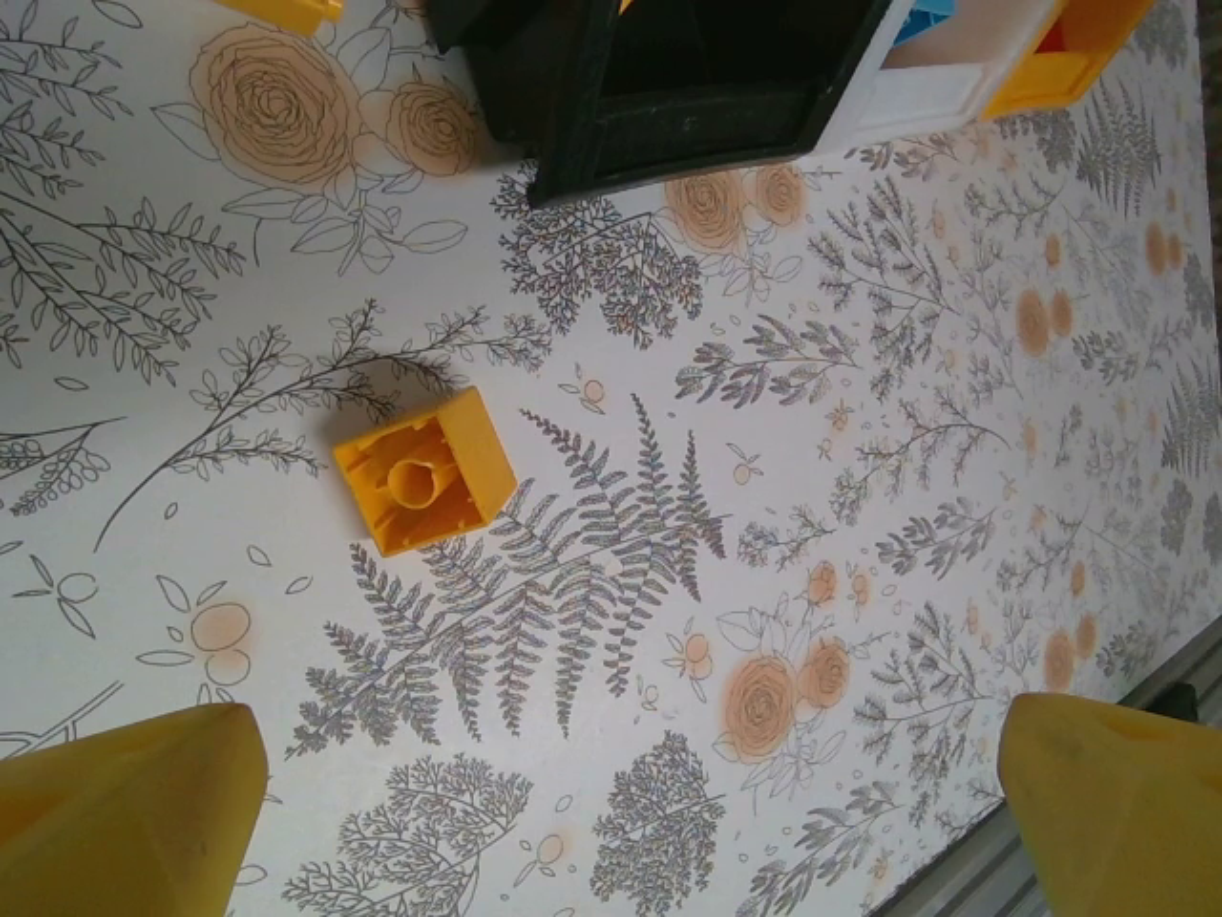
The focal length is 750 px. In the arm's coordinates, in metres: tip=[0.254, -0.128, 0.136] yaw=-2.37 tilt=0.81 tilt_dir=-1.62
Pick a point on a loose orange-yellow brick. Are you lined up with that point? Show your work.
Loose orange-yellow brick: pixel (424, 467)
Going straight down, the gripper lands at: (339, 621)
Offset right in the picture: about 0.015 m
Offset up in the picture: about 0.040 m
Picture right, in the arm's axes = (cos(yaw), sin(yaw)) = (cos(-2.37), sin(-2.37)) = (-0.717, -0.697)
Picture up, in the arm's axes = (-sin(yaw), cos(yaw)) = (0.697, -0.717)
Move = offset right * picture right + offset up * picture up = 0.015 * (-0.717, -0.697) + 0.040 * (0.697, -0.717) = (0.017, -0.039) m
Goal = tip + move = (0.254, -0.128) + (0.017, -0.039) = (0.271, -0.167) m
Distance to move = sqrt(0.017^2 + (-0.039)^2) = 0.043 m
Lined up (within 0.02 m)? 0.043 >= 0.02, so no
